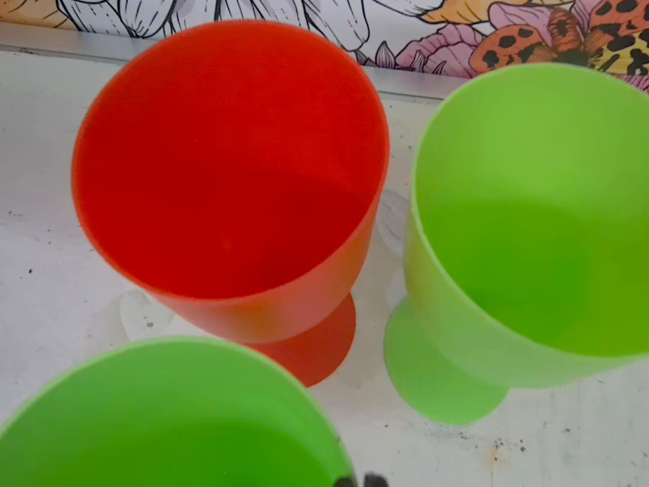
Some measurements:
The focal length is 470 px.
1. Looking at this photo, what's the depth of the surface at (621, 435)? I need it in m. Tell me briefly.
Approximately 0.246m.
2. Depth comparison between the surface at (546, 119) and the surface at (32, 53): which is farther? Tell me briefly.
The surface at (32, 53), it's more distant.
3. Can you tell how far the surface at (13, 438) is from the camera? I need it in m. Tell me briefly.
I'd estimate 0.100m.
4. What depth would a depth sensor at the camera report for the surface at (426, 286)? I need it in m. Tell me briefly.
I'd say 0.127m.
